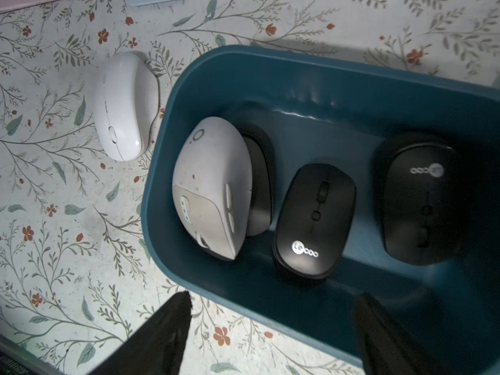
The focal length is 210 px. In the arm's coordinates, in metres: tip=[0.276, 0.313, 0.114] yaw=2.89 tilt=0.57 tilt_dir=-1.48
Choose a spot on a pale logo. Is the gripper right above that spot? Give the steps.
Pale logo: at (298, 248)
Where the gripper would land: (294, 260)
Offset right in the picture ≈ 0.003 m
Offset up in the picture ≈ 0.008 m
Picture right, in the arm's axes = (cos(yaw), sin(yaw)) = (cos(2.89), sin(2.89)) = (-0.969, 0.249)
Picture up, in the arm's axes = (-sin(yaw), cos(yaw)) = (-0.249, -0.969)
Move = offset right × picture right + offset up × picture up = 0.003 × (-0.969, 0.249) + 0.008 × (-0.249, -0.969) = (-0.005, -0.007) m
New position = tip + move = (0.276, 0.313) + (-0.005, -0.007) = (0.271, 0.306) m
Distance to move = √((-0.005)² + (-0.007)²) = 0.009 m
Lined up (within 0.02 m)? 0.009 < 0.02, so yes
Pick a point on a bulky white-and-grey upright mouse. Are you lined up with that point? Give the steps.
Bulky white-and-grey upright mouse: at (210, 189)
Where the gripper would land: (294, 260)
Offset right in the picture ≈ -0.051 m
Offset up in the picture ≈ 0.049 m
Picture right, in the arm's axes = (cos(yaw), sin(yaw)) = (cos(2.89), sin(2.89)) = (-0.969, 0.249)
Picture up, in the arm's axes = (-sin(yaw), cos(yaw)) = (-0.249, -0.969)
Move = offset right × picture right + offset up × picture up = -0.051 × (-0.969, 0.249) + 0.049 × (-0.249, -0.969) = (0.037, -0.060) m
New position = tip + move = (0.276, 0.313) + (0.037, -0.060) = (0.313, 0.253) m
Distance to move = √(0.037² + (-0.060)²) = 0.070 m
Lined up (within 0.02 m)? 0.070 ≥ 0.02, so no
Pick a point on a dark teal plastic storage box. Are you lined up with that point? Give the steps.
Dark teal plastic storage box: at (307, 62)
Where the gripper would land: (294, 260)
Offset right in the picture ≈ 0.012 m
Offset up in the picture ≈ 0.125 m
Picture right, in the arm's axes = (cos(yaw), sin(yaw)) = (cos(2.89), sin(2.89)) = (-0.969, 0.249)
Picture up, in the arm's axes = (-sin(yaw), cos(yaw)) = (-0.249, -0.969)
Move = offset right × picture right + offset up × picture up = 0.012 × (-0.969, 0.249) + 0.125 × (-0.249, -0.969) = (-0.043, -0.118) m
New position = tip + move = (0.276, 0.313) + (-0.043, -0.118) = (0.233, 0.195) m
Distance to move = √((-0.043)² + (-0.118)²) = 0.126 m
Lined up (within 0.02 m)? 0.126 ≥ 0.02, so no
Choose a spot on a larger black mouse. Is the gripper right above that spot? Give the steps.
Larger black mouse: at (421, 198)
Where the gripper would land: (294, 260)
Offset right in the picture ≈ 0.090 m
Offset up in the picture ≈ 0.045 m
Picture right, in the arm's axes = (cos(yaw), sin(yaw)) = (cos(2.89), sin(2.89)) = (-0.969, 0.249)
Picture up, in the arm's axes = (-sin(yaw), cos(yaw)) = (-0.249, -0.969)
Move = offset right × picture right + offset up × picture up = 0.090 × (-0.969, 0.249) + 0.045 × (-0.249, -0.969) = (-0.098, -0.021) m
New position = tip + move = (0.276, 0.313) + (-0.098, -0.021) = (0.178, 0.292) m
Distance to move = √((-0.098)² + (-0.021)²) = 0.100 m
Lined up (within 0.02 m)? 0.100 ≥ 0.02, so no
